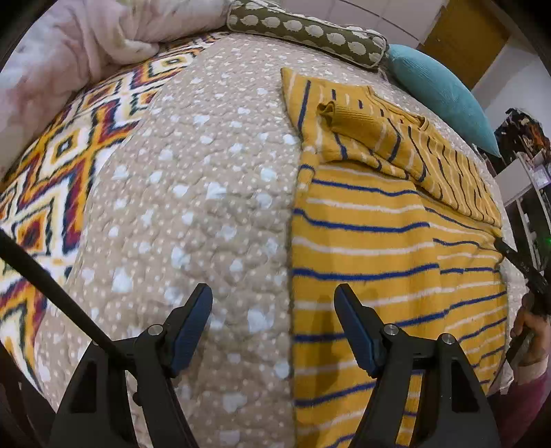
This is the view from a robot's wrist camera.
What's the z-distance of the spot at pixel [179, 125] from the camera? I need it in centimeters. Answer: 18.0
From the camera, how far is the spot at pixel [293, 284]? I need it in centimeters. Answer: 13.1
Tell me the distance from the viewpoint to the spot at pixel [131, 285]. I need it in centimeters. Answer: 11.2
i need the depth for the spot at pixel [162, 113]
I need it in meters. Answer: 0.183
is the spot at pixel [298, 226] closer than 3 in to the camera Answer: No.
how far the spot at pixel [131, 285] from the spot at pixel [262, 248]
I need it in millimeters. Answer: 95
